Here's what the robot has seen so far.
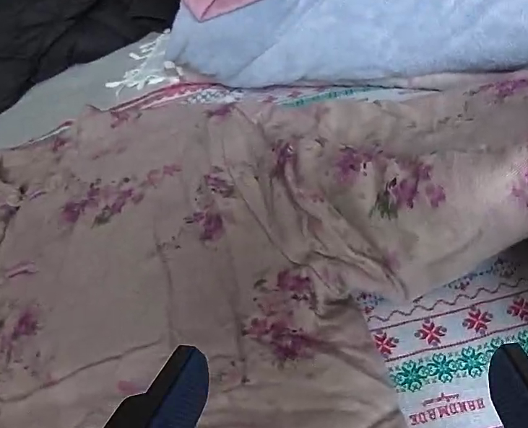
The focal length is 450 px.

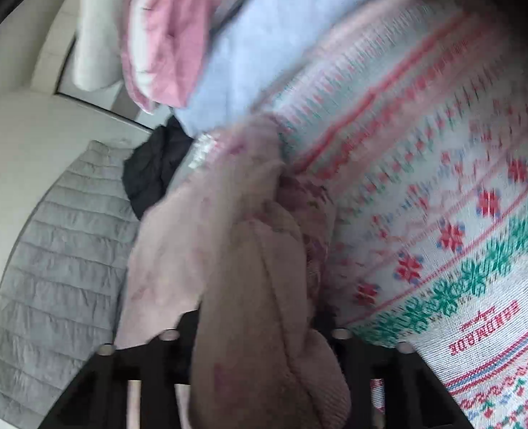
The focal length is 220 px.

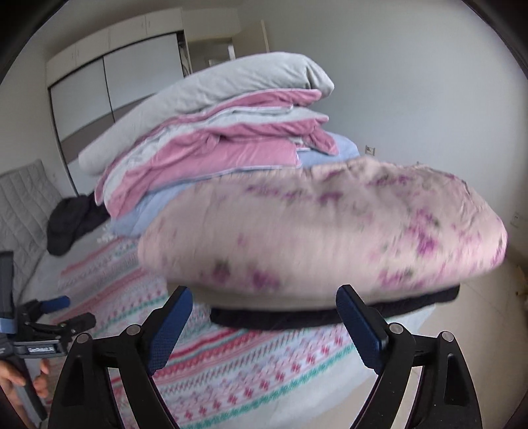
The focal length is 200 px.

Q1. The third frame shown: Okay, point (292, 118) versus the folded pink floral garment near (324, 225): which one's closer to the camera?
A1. folded pink floral garment near (324, 225)

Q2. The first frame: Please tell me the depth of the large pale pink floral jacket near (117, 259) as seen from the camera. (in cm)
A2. 29.1

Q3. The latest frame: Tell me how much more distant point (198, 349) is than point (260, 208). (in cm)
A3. 4.7

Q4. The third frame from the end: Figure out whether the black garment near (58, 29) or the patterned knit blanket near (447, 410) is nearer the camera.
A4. patterned knit blanket

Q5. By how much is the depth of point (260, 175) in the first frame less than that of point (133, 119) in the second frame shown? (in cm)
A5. 145.9

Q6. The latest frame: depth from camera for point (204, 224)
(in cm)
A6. 22.5

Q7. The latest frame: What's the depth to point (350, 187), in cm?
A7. 26.9

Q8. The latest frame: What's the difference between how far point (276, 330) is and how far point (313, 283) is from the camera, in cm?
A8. 10.5

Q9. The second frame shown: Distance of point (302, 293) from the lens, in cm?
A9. 7.6

